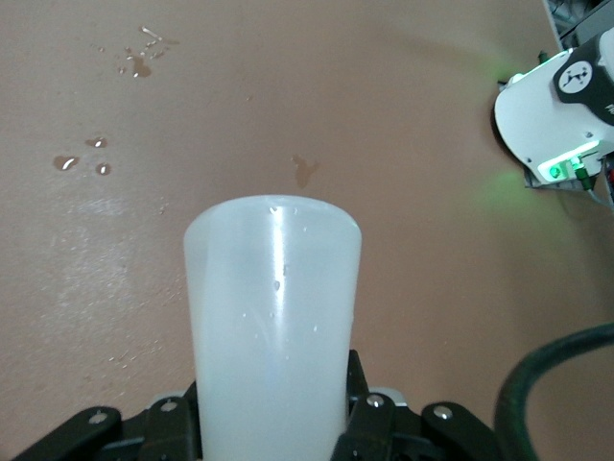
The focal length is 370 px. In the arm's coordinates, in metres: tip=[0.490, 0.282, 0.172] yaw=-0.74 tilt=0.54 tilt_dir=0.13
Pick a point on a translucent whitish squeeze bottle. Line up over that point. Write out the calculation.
Translucent whitish squeeze bottle: at (273, 316)
Where the gripper would land: (284, 367)
Gap right in the image ≈ -0.020 m
Gap up in the image ≈ 0.019 m
Image right, in the arm's axes = (cos(yaw), sin(yaw)) = (cos(-0.74), sin(-0.74)) = (0.738, -0.674)
Image up, in the arm's axes = (-sin(yaw), cos(yaw)) = (0.674, 0.738)
Move = gap right × image right + gap up × image up = -0.020 × (0.738, -0.674) + 0.019 × (0.674, 0.738) = (-0.002, 0.028) m
Goal = tip + move = (0.490, 0.282) + (-0.002, 0.028) = (0.488, 0.310) m
Distance to move = √((-0.002)² + 0.028²) = 0.028 m
Lined up before moving (within 0.02 m)? 0.028 ≥ 0.02, so no
